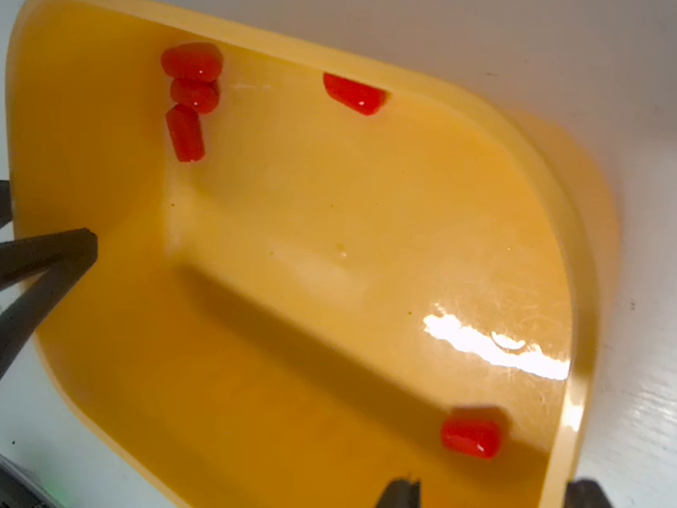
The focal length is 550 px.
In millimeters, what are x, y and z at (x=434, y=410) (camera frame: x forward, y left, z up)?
(218, -39, -57)

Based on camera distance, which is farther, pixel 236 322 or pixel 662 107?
pixel 236 322

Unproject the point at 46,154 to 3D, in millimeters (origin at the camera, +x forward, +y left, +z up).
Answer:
(261, 115, 40)

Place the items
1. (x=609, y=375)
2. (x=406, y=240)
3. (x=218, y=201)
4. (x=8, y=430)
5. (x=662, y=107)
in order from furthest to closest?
1. (x=8, y=430)
2. (x=218, y=201)
3. (x=406, y=240)
4. (x=609, y=375)
5. (x=662, y=107)

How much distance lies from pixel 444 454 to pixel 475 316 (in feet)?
0.185

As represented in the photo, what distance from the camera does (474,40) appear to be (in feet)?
0.569

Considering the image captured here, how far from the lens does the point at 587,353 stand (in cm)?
11.0

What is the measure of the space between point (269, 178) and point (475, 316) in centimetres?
10.9

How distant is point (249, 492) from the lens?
23.7cm

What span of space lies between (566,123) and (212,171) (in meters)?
0.173

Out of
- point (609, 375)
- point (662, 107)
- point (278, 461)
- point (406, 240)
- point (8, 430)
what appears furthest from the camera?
point (8, 430)

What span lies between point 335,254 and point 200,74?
0.096m

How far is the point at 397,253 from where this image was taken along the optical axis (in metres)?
0.213

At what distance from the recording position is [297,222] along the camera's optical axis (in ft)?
0.808

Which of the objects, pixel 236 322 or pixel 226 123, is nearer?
pixel 226 123

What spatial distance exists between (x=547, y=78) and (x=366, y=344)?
126 mm

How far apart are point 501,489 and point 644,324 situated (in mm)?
81

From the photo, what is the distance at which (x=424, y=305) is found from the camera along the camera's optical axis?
210 millimetres

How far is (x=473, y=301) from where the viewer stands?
0.639 feet

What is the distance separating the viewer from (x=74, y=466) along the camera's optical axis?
1.514 ft

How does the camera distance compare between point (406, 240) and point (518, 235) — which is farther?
point (406, 240)

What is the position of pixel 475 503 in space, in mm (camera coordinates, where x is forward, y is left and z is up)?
(204, -51, -85)

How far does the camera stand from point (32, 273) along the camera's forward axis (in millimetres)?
255
